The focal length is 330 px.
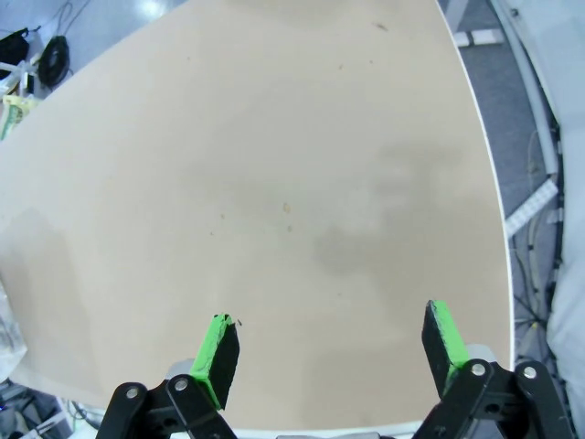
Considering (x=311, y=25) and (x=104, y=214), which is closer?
(x=311, y=25)

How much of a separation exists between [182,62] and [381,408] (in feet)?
1.605

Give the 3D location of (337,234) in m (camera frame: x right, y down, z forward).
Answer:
(0.051, 0.005, 0.334)

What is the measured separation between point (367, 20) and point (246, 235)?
0.907 ft

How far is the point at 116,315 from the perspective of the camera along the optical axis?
0.457 m

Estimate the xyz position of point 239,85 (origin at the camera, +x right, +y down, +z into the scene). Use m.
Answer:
(-0.055, -0.167, 0.359)

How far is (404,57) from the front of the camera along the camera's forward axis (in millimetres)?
299

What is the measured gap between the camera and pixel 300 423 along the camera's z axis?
362mm

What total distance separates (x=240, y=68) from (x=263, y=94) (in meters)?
0.049

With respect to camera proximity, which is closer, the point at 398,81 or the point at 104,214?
the point at 398,81

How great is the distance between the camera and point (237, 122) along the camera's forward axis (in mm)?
363

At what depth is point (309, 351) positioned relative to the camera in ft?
1.158

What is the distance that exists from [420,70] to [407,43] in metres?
0.035

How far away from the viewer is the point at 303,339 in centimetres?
35.5

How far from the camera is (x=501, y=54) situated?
1.005 metres

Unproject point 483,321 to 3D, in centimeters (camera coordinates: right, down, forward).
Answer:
(19.8, 9.3, 28.9)

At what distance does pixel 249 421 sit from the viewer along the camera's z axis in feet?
1.270

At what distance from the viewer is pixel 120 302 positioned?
1.478ft

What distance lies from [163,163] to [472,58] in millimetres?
1245

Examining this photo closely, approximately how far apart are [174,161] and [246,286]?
17.9cm

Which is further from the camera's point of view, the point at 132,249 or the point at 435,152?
the point at 132,249
